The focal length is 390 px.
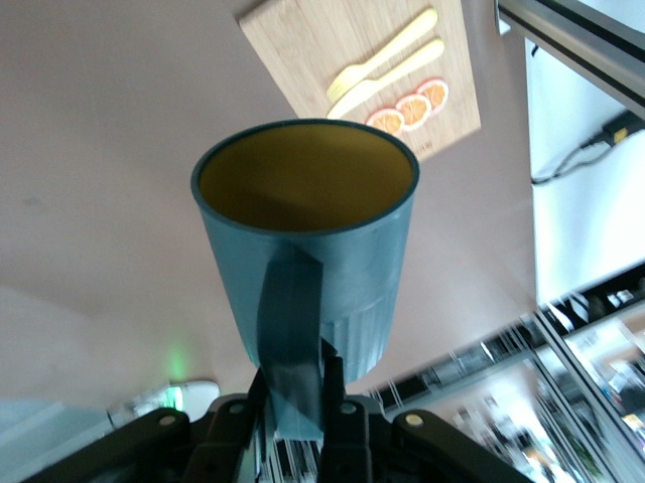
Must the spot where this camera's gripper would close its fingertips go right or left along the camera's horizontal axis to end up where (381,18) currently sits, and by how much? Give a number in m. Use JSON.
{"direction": "right", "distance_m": 0.075}

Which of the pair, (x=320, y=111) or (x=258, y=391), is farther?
(x=320, y=111)

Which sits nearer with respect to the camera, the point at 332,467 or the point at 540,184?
the point at 332,467

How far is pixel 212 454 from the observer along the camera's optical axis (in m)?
0.089

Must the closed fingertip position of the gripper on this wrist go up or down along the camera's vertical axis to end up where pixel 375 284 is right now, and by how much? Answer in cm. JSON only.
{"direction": "up", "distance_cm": 5.0}

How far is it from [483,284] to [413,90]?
736 millimetres

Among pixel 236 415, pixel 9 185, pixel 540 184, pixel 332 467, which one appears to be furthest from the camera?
pixel 540 184

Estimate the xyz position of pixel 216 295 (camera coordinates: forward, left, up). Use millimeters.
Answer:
(783, 220, -99)

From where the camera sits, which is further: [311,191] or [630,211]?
[630,211]

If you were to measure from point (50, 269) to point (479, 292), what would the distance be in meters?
1.036

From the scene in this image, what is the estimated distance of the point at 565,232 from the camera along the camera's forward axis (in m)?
1.023

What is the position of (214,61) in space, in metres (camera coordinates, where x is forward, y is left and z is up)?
(0.447, 0.128, 0.212)

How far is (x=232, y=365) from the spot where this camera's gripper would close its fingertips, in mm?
940

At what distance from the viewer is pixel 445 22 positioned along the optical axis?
1.559 feet

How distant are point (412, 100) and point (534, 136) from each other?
30.6 centimetres

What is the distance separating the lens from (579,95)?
659 mm

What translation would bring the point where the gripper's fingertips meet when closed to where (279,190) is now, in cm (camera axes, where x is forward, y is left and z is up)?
(0.1, 0.9, 8.6)

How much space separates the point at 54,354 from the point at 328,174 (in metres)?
0.851

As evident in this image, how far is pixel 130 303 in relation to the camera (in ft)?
2.372

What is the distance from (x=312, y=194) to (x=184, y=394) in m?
1.007

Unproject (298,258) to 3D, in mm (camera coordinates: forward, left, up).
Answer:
(111, 8, -3)

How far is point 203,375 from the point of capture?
40.58 inches

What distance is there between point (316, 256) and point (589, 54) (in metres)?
0.426

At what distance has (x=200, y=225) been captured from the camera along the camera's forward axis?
63.0 cm

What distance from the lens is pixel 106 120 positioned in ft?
1.509

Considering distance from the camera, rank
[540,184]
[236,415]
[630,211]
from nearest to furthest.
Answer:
[236,415] < [540,184] < [630,211]

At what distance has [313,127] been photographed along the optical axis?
155 mm
